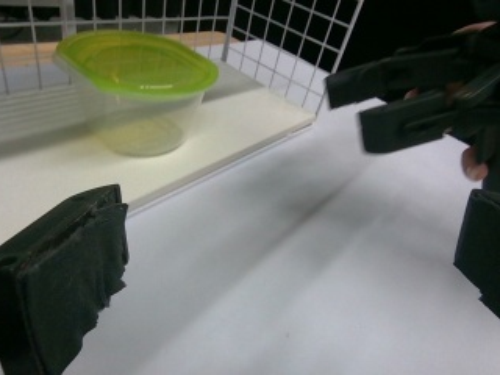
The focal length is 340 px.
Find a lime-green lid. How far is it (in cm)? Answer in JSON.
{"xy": [136, 64], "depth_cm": 26.1}
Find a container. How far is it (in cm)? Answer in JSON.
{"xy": [138, 125], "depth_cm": 23.3}
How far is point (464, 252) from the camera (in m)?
0.09
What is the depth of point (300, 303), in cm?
21.3
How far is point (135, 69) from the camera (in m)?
0.26
